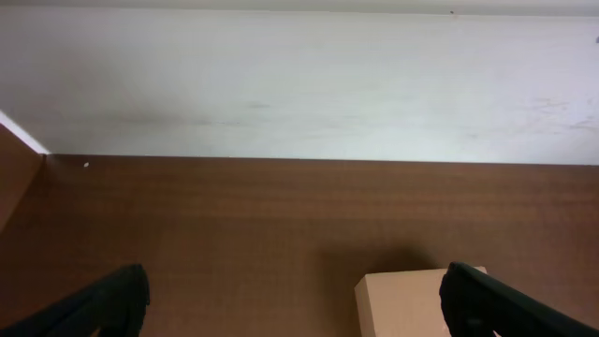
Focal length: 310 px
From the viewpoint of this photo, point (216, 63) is 50.1cm away.
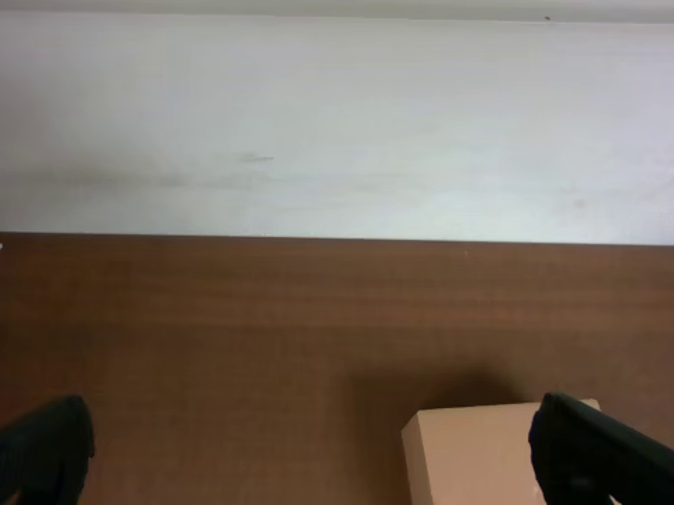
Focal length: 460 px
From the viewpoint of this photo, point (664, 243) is 75.0cm away.
